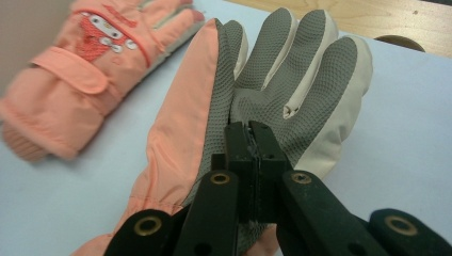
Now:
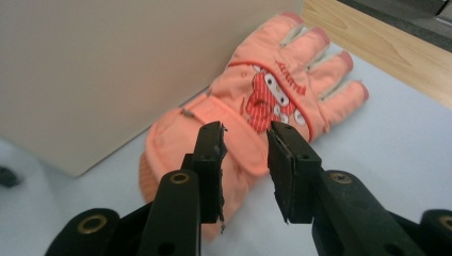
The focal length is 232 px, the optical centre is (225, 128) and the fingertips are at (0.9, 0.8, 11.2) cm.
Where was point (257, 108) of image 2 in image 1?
[87, 43]
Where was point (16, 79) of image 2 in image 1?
out of view
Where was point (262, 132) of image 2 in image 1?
[94, 60]
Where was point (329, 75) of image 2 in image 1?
[162, 8]
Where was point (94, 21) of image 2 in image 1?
out of view
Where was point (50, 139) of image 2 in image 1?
out of view
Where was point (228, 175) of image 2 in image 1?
[66, 98]
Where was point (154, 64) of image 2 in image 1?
out of view
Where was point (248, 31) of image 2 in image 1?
out of view
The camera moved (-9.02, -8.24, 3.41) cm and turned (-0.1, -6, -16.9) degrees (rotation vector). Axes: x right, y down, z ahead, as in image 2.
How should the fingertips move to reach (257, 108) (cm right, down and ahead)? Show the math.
Match in image 1: (87, 43)
Lens distortion: small
With the camera's turn undone = (87, 43) rotated by (0.1, 6, 16.9) degrees = (146, 15)
Parallax in x = 146 - 257 = -111 px
Pixels from centre = 146 - 225 = -79 px
Depth = (focal length * move right - pixels from centre * move ahead) / parallax = (232 * (-9.02) - (-79) * 3.41) / (-111) = (-2092.64 - (-269.39)) / (-111) = -1823.25 / (-111) = 16.4 cm
Right of the camera = (x - centre x) * depth / focal length = (257 - 225) * 16.4 / 232 = 2.3 cm
Down from the camera = (y - centre y) * depth / focal length = (108 - 128) * 16.4 / 232 = -1.4 cm
From the fingertips = (right, down, depth) - fingertips = (2.3, -1.4, 16.4) - (0.9, 0.8, 11.2) = (1.4, -2.2, 5.2) cm
Between the fingers? no
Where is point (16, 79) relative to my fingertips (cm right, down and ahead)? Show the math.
Match in image 1: out of view, so can't triangulate
Estimated depth ≈ 11.9 cm
Right of the camera = (x - centre x) * depth / focal length = (16 - 225) * 11.9 / 232 = -10.7 cm
Down from the camera = (y - centre y) * depth / focal length = (79 - 128) * 11.9 / 232 = -2.5 cm
From the fingertips = (right, down, depth) - fingertips = (-10.7, -2.5, 11.9) - (0.9, 0.8, 11.2) = (-11.6, -3.3, 0.7) cm
Between the fingers? no
